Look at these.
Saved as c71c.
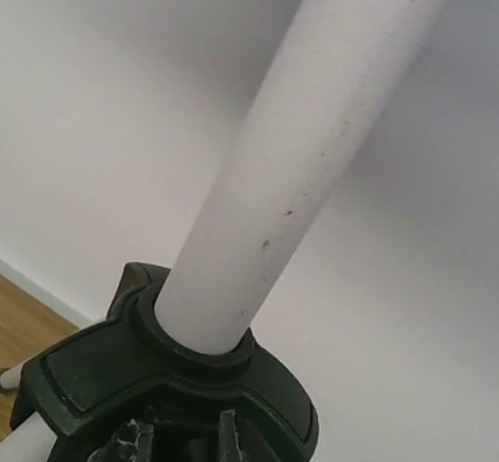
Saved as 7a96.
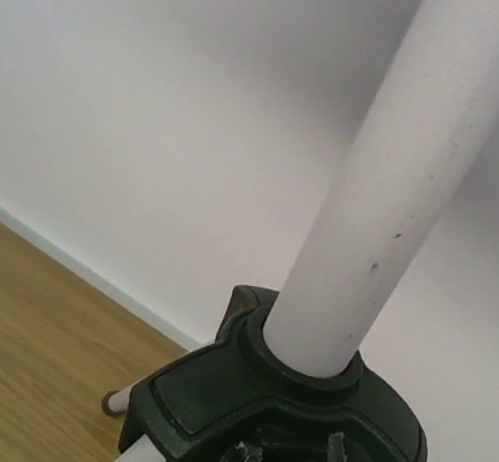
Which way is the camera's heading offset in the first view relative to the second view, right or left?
right
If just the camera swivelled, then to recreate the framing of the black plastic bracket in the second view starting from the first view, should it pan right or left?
left
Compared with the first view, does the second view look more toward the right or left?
left
